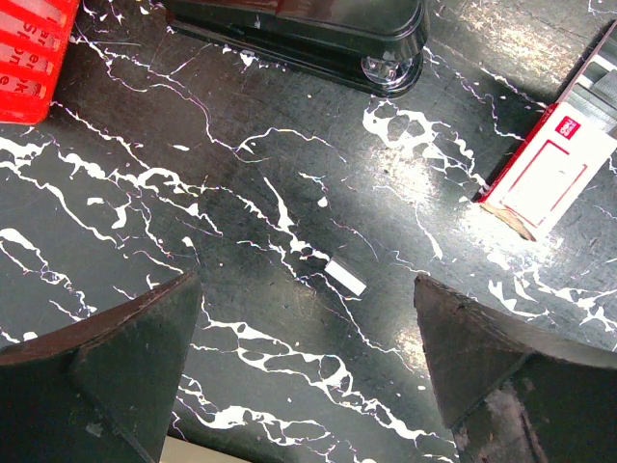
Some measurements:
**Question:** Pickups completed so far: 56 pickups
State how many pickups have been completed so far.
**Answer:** 56 pickups have been completed so far.

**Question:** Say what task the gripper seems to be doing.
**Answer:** Picking up a small pale strip

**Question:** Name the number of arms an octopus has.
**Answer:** Eight arms

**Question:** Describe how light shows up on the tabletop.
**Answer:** Bright, with some glare

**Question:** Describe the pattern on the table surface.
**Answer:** The table is black with irregular white marble-like veins.

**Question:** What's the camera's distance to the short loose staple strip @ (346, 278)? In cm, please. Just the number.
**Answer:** 23.5

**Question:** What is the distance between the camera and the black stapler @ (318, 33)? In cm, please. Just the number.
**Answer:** 16.9

